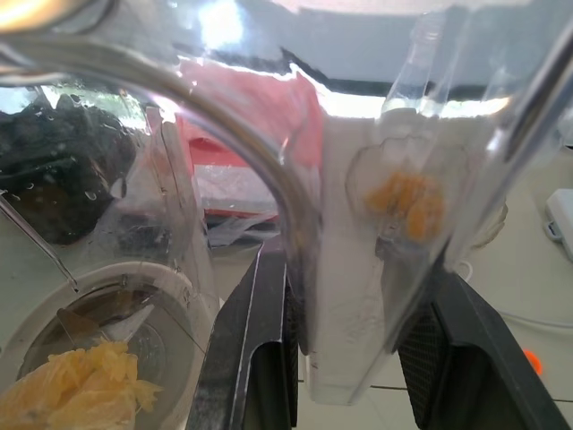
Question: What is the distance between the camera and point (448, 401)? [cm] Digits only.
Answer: 6.4

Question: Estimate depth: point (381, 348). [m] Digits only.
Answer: 0.075

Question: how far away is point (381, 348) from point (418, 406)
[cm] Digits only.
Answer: 1.3

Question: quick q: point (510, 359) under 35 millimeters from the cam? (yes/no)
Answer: No

